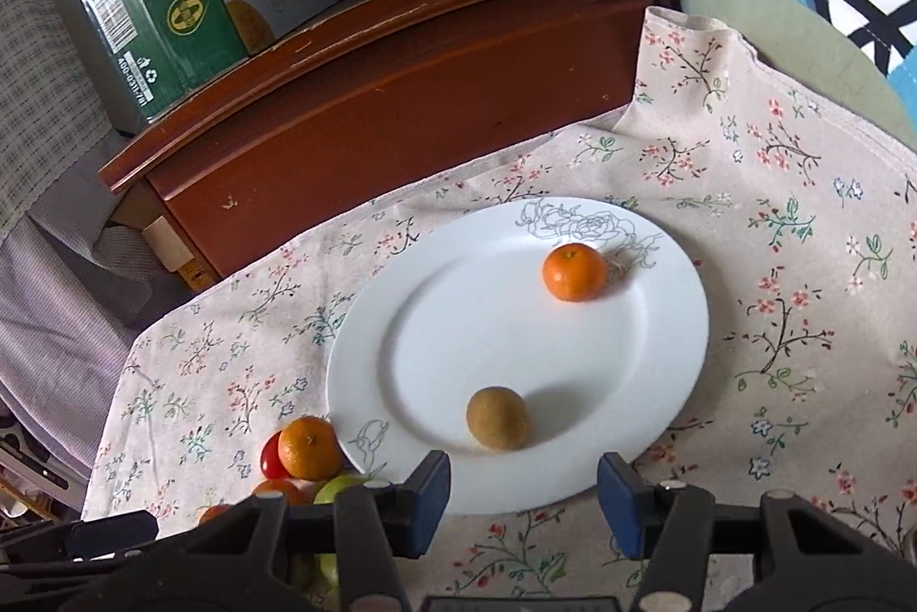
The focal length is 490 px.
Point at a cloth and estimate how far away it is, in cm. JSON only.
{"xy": [877, 375], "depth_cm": 18.1}
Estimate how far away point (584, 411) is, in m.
0.214
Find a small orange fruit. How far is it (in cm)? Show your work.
Location: (576, 270)
Edge pixels: (542, 272), (606, 272)
Apparent size = 606 − 542 = 64 px
True size ≈ 3.3 cm
Depth = focal length × true size ÷ apparent size = 490 × 3.3 ÷ 64 = 25.3 cm
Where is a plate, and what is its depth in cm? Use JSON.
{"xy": [458, 315], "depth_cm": 27.1}
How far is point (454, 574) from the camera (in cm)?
18.5
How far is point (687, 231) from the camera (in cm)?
26.7
